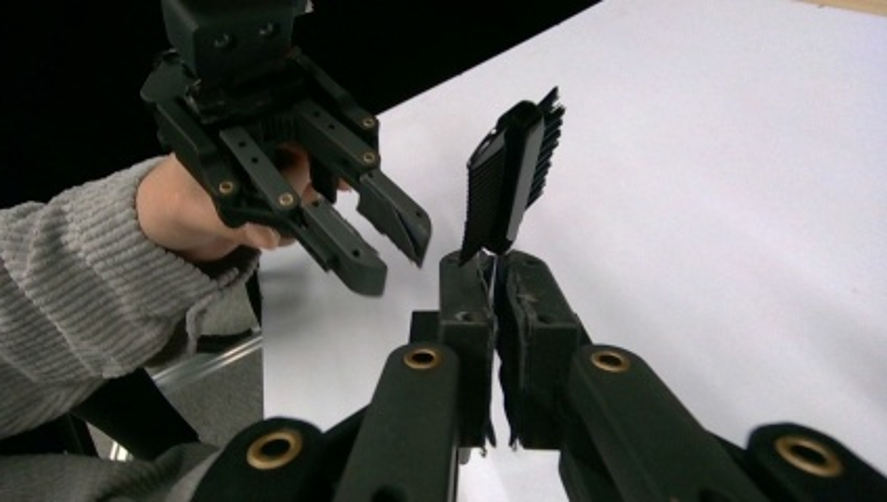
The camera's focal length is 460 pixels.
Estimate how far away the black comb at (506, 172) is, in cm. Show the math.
Physical span ≈ 3.1 cm
Edges: (480, 249), (530, 102)
Span in the image = √((530 - 480)² + (249 - 102)²) = 155 px
Distance from the camera = focal length · physical span / span in the image = 460 · 3.1 / 155 = 9.2 cm
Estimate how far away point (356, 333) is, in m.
0.298
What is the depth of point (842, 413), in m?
0.173
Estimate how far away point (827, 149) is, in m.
0.260
